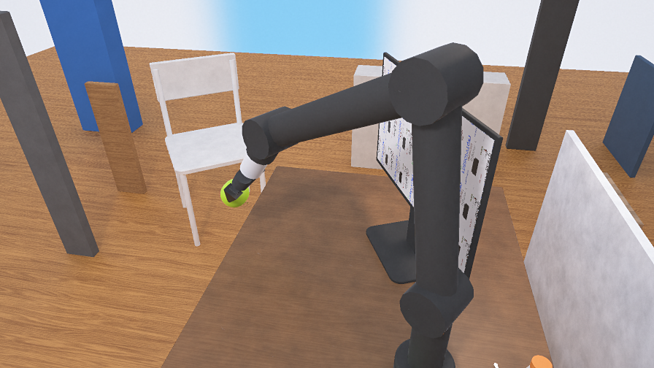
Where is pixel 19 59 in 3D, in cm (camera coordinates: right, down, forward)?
(-117.4, -47.5, 164.2)

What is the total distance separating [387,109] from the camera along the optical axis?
0.594 m

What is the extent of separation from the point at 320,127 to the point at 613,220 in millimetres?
687

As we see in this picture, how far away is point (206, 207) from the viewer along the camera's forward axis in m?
2.530

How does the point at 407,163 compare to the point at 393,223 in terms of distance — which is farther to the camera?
the point at 393,223

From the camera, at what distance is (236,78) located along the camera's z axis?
228.4 centimetres

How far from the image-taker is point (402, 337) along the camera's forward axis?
88.8 cm

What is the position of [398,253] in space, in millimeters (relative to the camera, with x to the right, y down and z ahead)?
(182, 177, 1091)

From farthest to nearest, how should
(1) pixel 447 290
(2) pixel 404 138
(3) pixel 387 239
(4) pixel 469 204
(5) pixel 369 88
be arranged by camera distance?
(3) pixel 387 239
(2) pixel 404 138
(4) pixel 469 204
(1) pixel 447 290
(5) pixel 369 88

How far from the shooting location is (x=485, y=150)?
711mm

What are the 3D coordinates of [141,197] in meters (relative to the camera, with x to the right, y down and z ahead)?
(-1.128, 0.082, 2.623)

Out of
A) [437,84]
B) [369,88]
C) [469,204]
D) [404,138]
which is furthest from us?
[404,138]

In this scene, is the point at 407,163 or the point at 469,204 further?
the point at 407,163

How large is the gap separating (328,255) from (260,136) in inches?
15.68

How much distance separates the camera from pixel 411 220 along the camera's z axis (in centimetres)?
108.3

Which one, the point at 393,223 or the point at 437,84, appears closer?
the point at 437,84

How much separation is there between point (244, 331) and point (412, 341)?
0.356 m

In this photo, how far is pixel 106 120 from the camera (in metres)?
2.408

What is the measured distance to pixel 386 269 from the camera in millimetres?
1044

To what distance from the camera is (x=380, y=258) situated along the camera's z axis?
1077mm

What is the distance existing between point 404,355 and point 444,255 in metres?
0.280

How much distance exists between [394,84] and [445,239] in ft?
0.782

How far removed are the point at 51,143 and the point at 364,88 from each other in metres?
1.725
